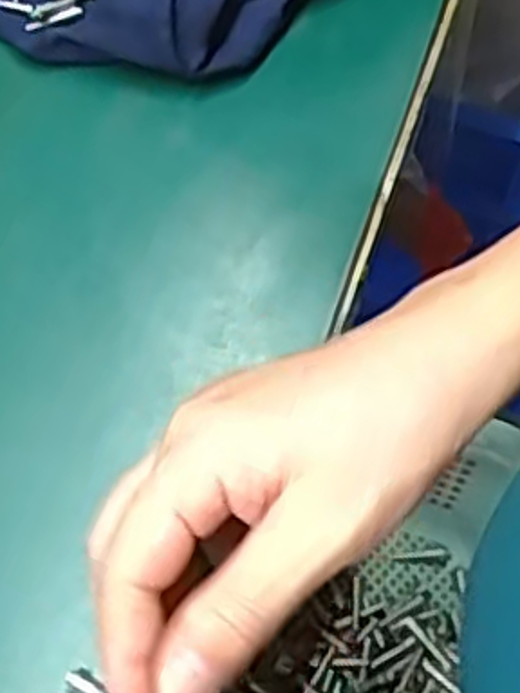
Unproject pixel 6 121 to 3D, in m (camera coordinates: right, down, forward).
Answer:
(-0.102, -0.090, 0.408)

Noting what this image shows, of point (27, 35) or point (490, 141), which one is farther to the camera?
point (490, 141)

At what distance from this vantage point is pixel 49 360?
0.376 metres

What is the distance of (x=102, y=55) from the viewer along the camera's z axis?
407 millimetres

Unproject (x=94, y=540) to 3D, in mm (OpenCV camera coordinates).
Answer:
(-46, 53, 301)

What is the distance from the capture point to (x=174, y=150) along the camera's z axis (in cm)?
40.1

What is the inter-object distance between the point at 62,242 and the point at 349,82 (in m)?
0.131

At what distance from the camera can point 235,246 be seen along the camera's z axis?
1.277 ft

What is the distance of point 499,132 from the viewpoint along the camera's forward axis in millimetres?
677

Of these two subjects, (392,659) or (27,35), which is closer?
(27,35)

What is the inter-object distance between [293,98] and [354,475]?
0.603ft

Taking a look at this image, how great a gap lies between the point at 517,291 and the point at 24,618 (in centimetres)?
18.5

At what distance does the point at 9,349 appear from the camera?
378mm

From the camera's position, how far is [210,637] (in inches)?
11.11

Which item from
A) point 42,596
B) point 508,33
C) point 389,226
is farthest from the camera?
point 508,33

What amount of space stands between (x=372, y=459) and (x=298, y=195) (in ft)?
0.468

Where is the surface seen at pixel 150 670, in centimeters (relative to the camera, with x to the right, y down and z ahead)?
(-2.8, 8.2, 28.6)

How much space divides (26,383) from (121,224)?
0.069m

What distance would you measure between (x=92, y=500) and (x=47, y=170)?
12.9 cm

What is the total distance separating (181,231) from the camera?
15.42 inches

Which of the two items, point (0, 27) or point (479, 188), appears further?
point (479, 188)

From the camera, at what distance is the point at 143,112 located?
1.331ft

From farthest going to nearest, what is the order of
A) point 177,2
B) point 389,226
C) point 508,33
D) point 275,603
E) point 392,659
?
point 508,33 > point 389,226 > point 392,659 > point 177,2 > point 275,603
